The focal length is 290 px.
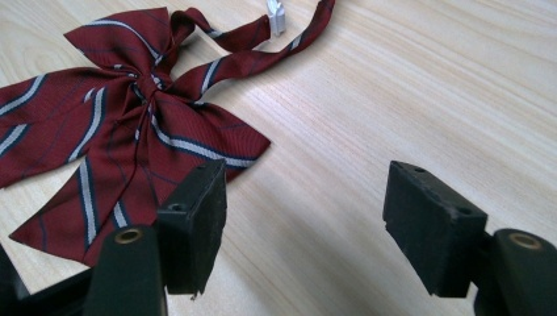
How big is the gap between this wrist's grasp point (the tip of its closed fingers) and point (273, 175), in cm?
2.7

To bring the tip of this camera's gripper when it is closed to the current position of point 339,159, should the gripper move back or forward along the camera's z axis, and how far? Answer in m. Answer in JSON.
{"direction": "forward", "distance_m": 0.024}

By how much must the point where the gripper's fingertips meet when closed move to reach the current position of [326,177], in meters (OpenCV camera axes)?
(0.014, 0.003, 0.022)

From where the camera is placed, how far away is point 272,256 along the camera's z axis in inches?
4.90

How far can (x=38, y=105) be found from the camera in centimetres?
16.2

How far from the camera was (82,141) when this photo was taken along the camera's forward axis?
153 millimetres

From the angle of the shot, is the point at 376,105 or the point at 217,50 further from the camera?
the point at 217,50

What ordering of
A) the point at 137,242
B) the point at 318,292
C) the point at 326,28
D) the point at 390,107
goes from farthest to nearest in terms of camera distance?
the point at 326,28
the point at 390,107
the point at 318,292
the point at 137,242

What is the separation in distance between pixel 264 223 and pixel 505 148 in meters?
0.116

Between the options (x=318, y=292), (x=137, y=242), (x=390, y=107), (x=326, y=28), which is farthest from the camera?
(x=326, y=28)

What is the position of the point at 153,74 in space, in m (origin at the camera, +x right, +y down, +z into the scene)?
(-0.065, -0.043, 0.147)

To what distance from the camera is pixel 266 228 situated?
0.423 feet

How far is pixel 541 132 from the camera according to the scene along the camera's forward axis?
0.430 ft

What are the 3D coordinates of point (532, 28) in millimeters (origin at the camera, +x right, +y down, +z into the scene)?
(135, -69, 151)

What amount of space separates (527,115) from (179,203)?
160 millimetres

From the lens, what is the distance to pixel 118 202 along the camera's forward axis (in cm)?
13.8

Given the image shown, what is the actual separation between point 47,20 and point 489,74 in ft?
0.903

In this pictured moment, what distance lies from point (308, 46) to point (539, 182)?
127 mm

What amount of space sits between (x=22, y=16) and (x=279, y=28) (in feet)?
0.600

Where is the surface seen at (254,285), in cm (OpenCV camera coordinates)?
(-1.0, 5.4, 12.1)

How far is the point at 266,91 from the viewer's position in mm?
155

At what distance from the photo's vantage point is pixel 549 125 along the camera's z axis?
13.2 centimetres

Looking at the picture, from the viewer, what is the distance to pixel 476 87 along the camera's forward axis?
0.143 meters

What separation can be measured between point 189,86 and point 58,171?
0.084m

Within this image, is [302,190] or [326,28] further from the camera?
[326,28]

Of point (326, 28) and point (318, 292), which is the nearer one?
point (318, 292)

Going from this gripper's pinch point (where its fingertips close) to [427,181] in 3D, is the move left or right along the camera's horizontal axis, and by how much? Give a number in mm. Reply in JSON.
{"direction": "right", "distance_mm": 33}
